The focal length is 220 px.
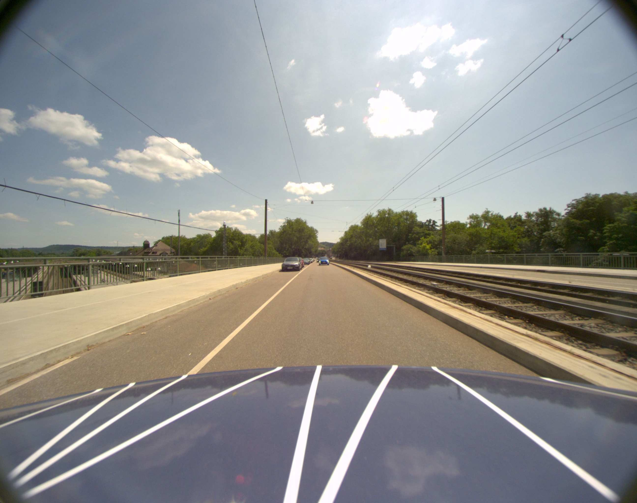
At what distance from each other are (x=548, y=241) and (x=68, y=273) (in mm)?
66686

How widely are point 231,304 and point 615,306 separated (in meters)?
11.3

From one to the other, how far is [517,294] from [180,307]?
10487mm

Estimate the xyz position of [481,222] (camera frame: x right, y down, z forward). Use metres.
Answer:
(35.24, -6.93, 48.79)

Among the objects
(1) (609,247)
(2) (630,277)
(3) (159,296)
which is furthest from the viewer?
(1) (609,247)

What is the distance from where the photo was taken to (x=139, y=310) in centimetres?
616

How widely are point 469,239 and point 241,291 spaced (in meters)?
47.2

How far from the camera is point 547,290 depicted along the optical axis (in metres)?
8.38

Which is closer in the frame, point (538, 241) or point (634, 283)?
point (634, 283)

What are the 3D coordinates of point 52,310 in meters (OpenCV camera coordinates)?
(-7.16, 1.51, 5.99)

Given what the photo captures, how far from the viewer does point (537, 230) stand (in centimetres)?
4996

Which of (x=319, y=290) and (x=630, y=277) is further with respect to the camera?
(x=630, y=277)

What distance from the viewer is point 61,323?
4906 mm

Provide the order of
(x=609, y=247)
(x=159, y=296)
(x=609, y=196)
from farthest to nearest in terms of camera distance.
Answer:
(x=609, y=196)
(x=609, y=247)
(x=159, y=296)

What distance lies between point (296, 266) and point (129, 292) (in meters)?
14.3

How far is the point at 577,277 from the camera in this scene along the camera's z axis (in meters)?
14.3

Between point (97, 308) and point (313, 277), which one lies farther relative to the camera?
point (313, 277)

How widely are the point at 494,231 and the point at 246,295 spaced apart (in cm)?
5261

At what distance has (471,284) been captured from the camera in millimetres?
10241

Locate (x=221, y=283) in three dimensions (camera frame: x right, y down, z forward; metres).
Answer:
(-5.10, 1.53, 11.64)

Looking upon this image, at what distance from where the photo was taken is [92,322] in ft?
16.3

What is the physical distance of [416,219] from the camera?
62.6 m

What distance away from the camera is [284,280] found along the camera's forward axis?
1480cm
